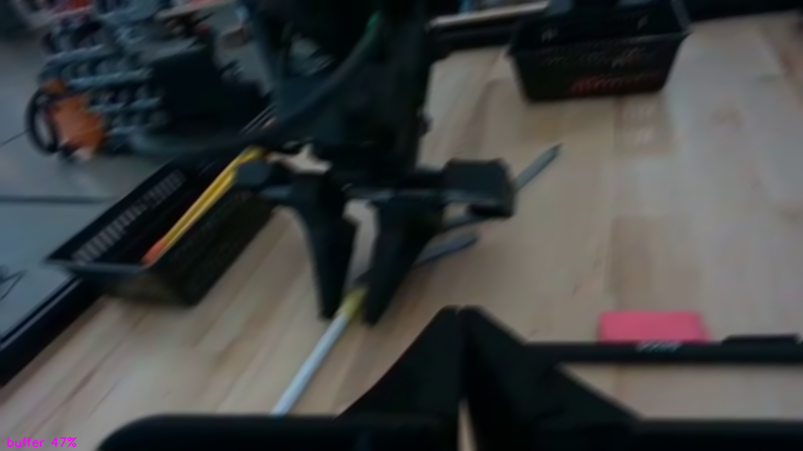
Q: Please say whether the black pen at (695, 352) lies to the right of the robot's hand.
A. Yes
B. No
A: A.
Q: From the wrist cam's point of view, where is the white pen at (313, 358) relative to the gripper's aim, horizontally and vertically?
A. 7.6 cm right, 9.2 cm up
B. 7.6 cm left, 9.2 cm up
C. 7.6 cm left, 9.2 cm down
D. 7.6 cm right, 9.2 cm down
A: C.
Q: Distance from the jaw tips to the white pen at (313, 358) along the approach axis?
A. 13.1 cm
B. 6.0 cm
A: A.
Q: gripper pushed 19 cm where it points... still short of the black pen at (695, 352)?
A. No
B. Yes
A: A.
